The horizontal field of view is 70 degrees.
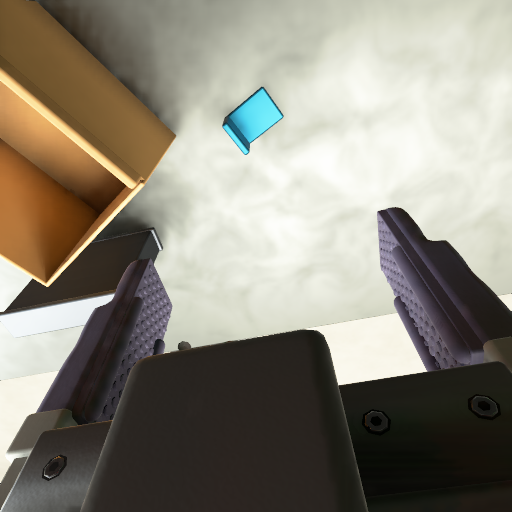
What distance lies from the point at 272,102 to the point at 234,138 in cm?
4.8

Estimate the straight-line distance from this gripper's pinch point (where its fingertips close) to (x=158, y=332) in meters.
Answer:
0.054

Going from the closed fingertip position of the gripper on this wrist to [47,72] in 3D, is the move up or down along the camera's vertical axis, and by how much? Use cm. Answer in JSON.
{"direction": "up", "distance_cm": 11.6}

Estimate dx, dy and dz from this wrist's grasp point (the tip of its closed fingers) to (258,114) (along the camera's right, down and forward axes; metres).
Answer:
(-0.002, -0.127, 0.163)

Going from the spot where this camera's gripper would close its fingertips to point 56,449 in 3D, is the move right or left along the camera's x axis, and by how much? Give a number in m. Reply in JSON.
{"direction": "left", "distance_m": 0.045}

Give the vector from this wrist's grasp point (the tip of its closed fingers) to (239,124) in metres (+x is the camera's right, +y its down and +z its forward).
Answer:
(-0.019, -0.120, 0.167)

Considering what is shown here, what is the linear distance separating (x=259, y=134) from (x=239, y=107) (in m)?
0.029

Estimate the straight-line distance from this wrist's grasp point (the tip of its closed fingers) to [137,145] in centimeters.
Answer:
15.8

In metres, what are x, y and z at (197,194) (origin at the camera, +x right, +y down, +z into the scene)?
(-0.059, -0.062, 0.366)

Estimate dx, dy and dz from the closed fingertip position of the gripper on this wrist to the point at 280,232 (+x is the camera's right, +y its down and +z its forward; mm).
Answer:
(22, -28, 232)

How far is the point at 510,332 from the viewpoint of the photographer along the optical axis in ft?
0.273

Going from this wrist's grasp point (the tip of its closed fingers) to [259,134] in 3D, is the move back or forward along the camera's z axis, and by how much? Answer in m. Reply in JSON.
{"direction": "forward", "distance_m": 0.172}

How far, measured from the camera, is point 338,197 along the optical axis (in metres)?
0.368

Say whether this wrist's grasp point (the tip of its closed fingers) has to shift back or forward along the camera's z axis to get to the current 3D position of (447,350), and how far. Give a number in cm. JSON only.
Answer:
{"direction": "back", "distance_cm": 6.1}

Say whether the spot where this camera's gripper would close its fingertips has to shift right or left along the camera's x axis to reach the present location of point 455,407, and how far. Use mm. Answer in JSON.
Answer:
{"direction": "right", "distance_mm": 29}

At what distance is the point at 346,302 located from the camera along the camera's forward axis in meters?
0.443

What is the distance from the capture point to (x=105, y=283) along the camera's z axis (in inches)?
12.26

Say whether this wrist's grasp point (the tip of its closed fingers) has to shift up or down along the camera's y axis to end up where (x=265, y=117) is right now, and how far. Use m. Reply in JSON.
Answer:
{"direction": "up", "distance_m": 0.125}

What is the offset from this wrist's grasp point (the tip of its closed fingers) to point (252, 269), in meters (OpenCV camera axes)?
(-0.009, 0.013, 0.258)
